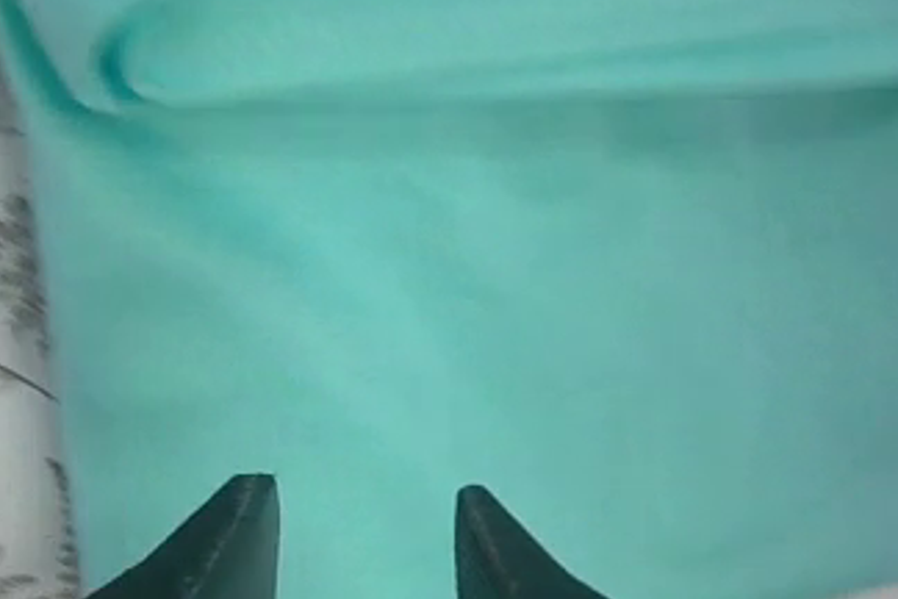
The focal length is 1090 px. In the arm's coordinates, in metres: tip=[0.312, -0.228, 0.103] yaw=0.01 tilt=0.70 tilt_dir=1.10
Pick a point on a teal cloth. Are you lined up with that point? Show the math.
Teal cloth: pixel (527, 87)
Spot straight below the gripper: (223, 369)
Error right in the image ≈ 0.054 m
Error up in the image ≈ 0.054 m
Image right, in the arm's axes = (cos(yaw), sin(yaw)) = (cos(0.01), sin(0.01)) = (1.000, 0.010)
Image up, in the arm's axes = (-sin(yaw), cos(yaw)) = (-0.010, 1.000)
Move = error right * image right + error up * image up = 0.054 * (1.000, 0.010) + 0.054 * (-0.010, 1.000) = (0.053, 0.055) m
Goal = tip + move = (0.312, -0.228) + (0.053, 0.055) = (0.365, -0.173) m
Length of the move = sqrt(0.053^2 + 0.055^2) = 0.076 m
Lined up (within 0.02 m)? 0.076 >= 0.02, so no
